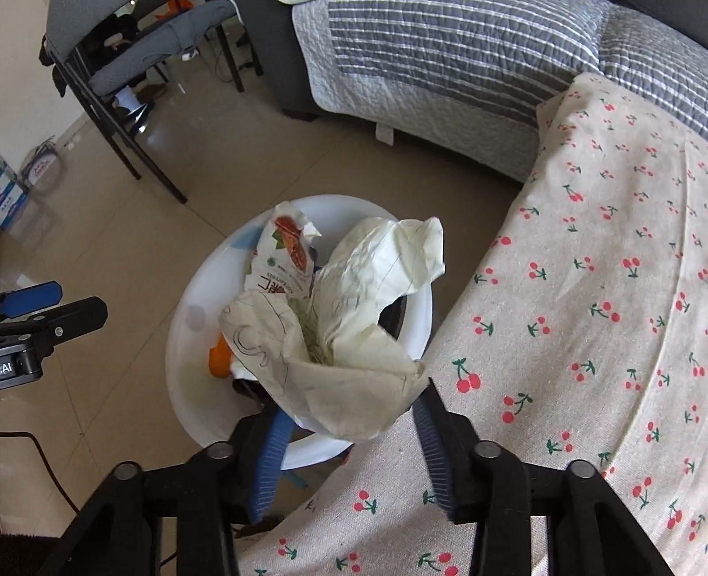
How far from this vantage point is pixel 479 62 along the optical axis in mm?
320

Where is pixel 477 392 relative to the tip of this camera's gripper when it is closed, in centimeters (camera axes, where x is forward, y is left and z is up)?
(0.7, -5.6, -0.7)

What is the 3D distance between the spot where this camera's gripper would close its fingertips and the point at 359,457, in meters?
0.041

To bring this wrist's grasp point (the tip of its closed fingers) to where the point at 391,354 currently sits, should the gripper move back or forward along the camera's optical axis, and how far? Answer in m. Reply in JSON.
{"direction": "back", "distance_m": 0.033}

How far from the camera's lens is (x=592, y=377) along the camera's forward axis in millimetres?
118

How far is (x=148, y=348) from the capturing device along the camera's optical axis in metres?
0.607

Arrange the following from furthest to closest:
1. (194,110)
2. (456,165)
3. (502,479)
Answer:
(194,110)
(456,165)
(502,479)

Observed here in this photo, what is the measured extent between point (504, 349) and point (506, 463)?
84 mm

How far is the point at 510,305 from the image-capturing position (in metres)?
0.147

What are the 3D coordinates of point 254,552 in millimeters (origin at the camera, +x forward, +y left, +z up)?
(118, 51, -129)

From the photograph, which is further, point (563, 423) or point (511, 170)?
point (511, 170)

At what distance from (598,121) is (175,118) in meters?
1.609

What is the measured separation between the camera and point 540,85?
0.935 feet

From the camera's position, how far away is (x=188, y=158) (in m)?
0.926

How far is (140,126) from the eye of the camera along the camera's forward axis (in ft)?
3.836

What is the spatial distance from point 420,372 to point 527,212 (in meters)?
0.136

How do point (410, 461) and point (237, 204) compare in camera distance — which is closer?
point (410, 461)

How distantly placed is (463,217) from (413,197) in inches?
4.39

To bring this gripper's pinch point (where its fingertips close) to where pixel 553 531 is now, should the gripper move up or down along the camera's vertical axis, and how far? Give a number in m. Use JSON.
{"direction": "down", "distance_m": 0.018}

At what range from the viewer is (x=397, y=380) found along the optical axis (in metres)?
0.091

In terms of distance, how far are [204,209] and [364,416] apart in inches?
32.72

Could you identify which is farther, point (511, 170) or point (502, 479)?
point (511, 170)

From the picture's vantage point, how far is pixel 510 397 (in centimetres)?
13.1

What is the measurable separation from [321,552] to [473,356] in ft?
0.396

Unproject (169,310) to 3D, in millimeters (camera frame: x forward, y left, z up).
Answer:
(638, 423, -29)

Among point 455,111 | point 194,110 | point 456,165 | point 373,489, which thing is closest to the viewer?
point 373,489

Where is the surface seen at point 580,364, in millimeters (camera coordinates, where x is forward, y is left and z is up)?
(124, -109, -32)
